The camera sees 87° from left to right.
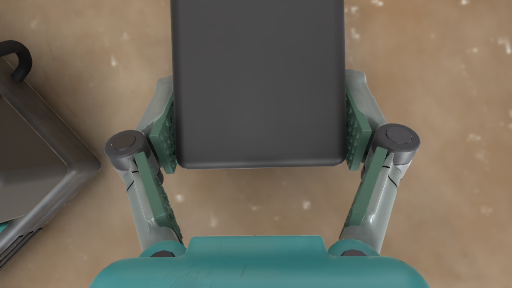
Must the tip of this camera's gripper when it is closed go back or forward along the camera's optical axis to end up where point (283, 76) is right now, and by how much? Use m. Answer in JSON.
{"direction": "back", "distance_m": 0.025}

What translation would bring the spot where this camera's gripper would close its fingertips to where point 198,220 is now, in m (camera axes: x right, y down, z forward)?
(-0.040, 0.072, 0.046)

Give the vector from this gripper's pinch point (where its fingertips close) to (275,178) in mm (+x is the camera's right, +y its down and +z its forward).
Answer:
(11, 44, 43)

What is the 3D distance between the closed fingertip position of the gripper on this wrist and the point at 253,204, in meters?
0.075

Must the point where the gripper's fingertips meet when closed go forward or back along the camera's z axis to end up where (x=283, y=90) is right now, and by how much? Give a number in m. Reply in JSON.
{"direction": "back", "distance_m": 0.025}

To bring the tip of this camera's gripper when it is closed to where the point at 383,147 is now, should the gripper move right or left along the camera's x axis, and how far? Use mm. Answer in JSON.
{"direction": "right", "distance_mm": 43}

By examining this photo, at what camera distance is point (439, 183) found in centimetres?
17.3

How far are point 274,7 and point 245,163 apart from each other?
0.064 metres

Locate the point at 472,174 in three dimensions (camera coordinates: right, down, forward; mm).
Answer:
(138, 20, 172)

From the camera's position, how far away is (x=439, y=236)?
17.4cm

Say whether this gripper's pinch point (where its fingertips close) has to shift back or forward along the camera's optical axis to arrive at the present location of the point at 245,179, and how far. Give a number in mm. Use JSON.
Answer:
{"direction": "forward", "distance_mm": 44}

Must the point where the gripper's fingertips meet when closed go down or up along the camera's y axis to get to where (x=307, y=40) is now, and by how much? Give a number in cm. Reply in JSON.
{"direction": "up", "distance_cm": 2.1}

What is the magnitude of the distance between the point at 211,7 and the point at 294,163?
7.2cm

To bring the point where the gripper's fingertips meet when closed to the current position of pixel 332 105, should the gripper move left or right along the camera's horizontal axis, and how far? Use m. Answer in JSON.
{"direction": "right", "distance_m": 0.029}

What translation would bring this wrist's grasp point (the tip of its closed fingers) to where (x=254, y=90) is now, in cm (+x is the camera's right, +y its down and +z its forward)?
(-0.3, -0.1, -2.5)

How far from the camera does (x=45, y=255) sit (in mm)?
185

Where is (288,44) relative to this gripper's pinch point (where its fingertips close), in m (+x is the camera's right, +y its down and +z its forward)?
(0.011, -0.019, -0.026)

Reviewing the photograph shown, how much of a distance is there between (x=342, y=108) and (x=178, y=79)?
69 mm

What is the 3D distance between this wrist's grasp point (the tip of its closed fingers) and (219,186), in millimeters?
72

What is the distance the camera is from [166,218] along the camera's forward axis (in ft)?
0.264
